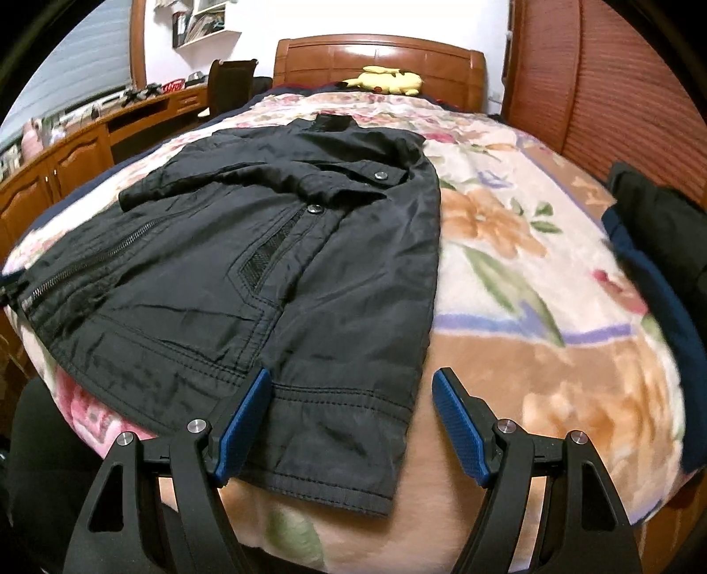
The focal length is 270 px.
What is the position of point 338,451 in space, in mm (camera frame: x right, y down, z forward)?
(-5, 61, 94)

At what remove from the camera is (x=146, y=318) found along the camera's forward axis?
0.138 meters

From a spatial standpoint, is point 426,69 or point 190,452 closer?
point 190,452

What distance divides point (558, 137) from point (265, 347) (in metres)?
1.333

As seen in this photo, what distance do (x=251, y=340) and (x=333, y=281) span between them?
5.6cm

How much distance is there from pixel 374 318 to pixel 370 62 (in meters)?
2.024

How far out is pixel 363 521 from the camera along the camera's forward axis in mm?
81

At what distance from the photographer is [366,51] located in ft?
4.510

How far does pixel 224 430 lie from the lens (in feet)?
0.222

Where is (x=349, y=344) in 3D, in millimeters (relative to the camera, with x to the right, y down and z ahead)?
(-1, 24, 124)

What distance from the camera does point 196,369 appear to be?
120 millimetres

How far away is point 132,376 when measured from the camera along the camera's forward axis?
11.1cm

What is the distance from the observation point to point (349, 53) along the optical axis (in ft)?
4.576

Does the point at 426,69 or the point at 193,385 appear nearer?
the point at 193,385

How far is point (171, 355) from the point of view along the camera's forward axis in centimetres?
12.3

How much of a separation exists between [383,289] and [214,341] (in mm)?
92

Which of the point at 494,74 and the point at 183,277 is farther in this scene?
the point at 494,74

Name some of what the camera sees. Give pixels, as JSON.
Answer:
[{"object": "jacket", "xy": [283, 274]}]
